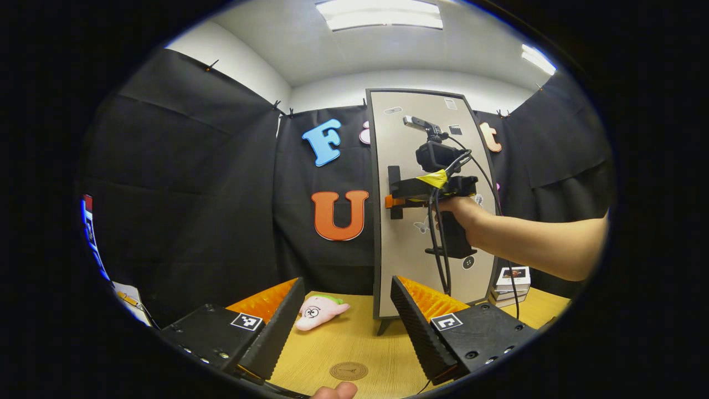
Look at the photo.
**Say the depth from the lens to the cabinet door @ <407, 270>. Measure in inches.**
I'd say 16.5 inches.

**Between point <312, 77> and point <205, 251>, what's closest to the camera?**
Closer: point <205, 251>

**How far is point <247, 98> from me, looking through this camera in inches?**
Estimated at 27.4 inches.

